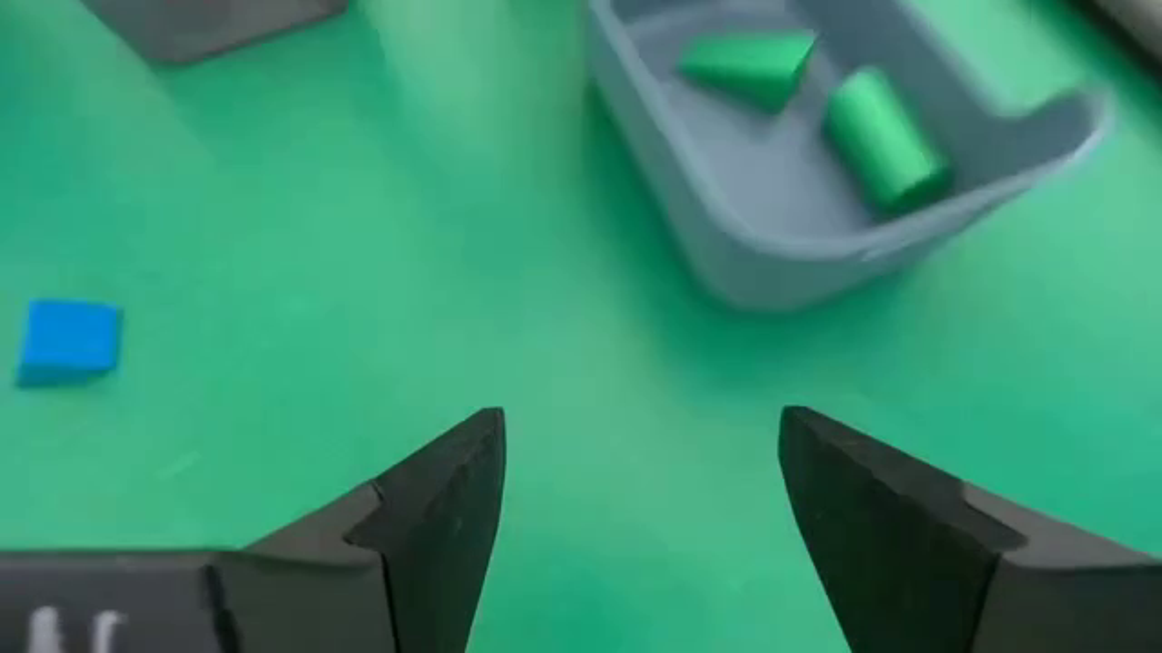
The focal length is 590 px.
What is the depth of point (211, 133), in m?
0.285
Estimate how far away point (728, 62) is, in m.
0.280
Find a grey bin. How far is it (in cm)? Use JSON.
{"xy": [719, 151], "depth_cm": 27.4}
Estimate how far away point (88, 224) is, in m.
0.265
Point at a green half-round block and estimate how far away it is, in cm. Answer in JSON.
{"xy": [745, 64], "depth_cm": 27.6}
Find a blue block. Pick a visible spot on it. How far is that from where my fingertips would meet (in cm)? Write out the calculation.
Where the fingertips would meet: at (640, 429), depth ~ 10.9 cm
Blue block: at (75, 327), depth ~ 23.3 cm
Ahead = object depth - fingertip depth = 23.3 - 10.9 = 12.4 cm
Right of the fingertips ~ -21.5 cm
Down from the fingertips ~ -1.9 cm
Straight-line distance = sqrt(ahead**2 + right**2 + down**2) = sqrt(12.4**2 + (-21.5)**2 + (-1.9)**2) = 24.9 cm
